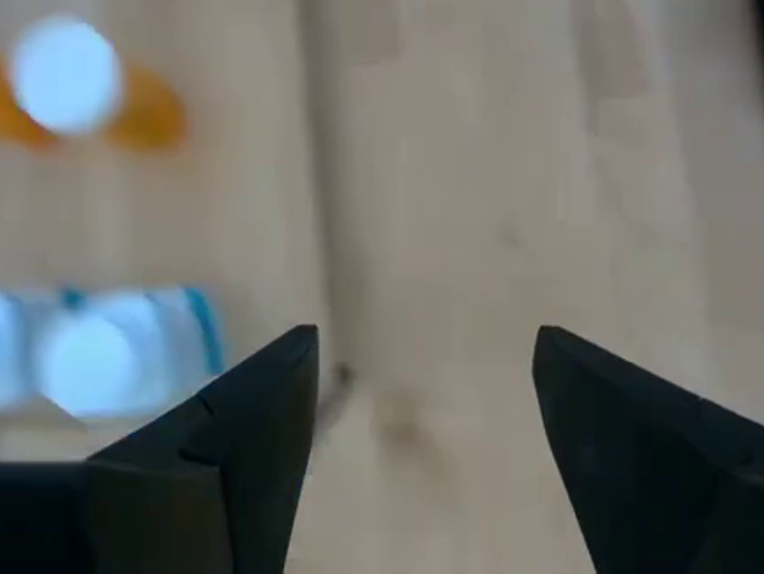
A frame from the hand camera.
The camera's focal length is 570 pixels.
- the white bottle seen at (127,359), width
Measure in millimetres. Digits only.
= 51
